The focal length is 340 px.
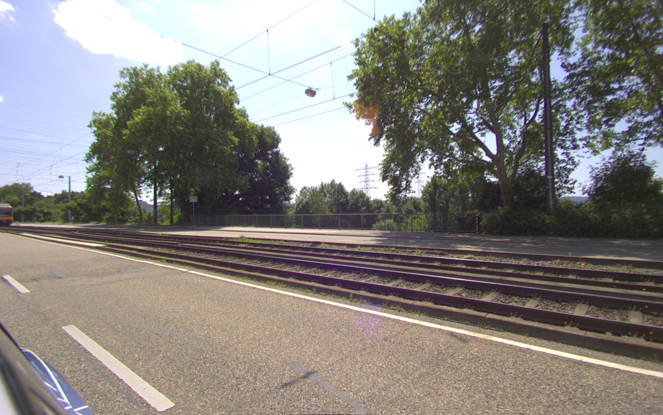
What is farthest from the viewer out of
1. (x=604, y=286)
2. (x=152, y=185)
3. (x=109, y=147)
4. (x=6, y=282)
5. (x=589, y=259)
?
(x=152, y=185)

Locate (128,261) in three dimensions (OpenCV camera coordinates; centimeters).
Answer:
(-648, 175, 1128)

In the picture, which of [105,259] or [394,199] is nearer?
[105,259]

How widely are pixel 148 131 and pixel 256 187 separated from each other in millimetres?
17329

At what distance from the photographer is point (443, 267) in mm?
10110

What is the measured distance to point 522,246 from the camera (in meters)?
14.9

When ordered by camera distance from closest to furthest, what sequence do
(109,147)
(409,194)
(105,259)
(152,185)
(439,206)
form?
(105,259) → (409,194) → (109,147) → (152,185) → (439,206)

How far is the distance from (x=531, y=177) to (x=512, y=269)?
13216 millimetres

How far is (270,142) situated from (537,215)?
39.9 metres

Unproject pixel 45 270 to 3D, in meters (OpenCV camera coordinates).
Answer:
(-7.83, 1.74, 9.60)

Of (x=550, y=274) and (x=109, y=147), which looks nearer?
(x=550, y=274)

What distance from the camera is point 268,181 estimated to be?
5045 cm

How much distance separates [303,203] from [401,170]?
49832 millimetres

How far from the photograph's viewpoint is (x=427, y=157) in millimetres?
29916

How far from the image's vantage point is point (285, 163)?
5263cm

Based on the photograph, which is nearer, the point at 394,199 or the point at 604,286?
the point at 604,286

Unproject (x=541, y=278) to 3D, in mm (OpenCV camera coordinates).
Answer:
(5205, 1693, 8348)

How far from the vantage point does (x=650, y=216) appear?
15.4 m

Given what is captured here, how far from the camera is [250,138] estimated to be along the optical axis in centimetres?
4507

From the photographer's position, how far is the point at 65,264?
1078 centimetres

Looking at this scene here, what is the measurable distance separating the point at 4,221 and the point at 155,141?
43.3 m

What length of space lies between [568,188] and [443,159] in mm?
9040

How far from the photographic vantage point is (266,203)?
170 ft
